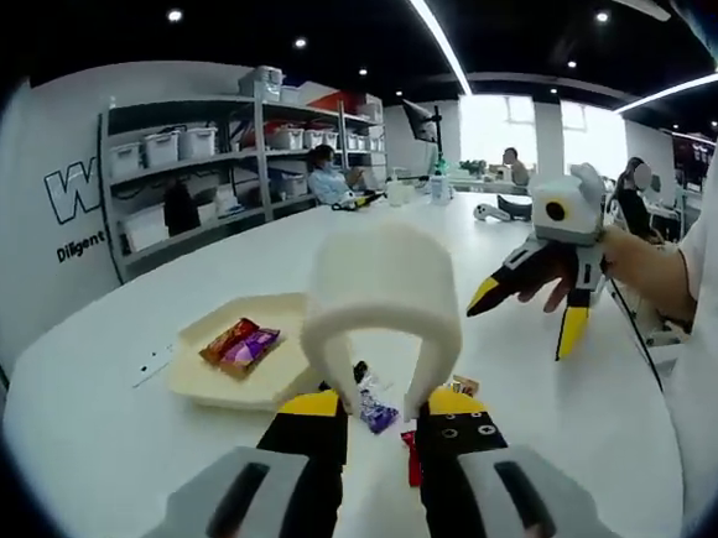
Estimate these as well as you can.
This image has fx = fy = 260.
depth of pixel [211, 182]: 2.42 m.
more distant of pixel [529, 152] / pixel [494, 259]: Pixel [529, 152].
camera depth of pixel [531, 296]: 0.30 m.
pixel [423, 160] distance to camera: 4.89 m.
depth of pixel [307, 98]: 3.34 m.
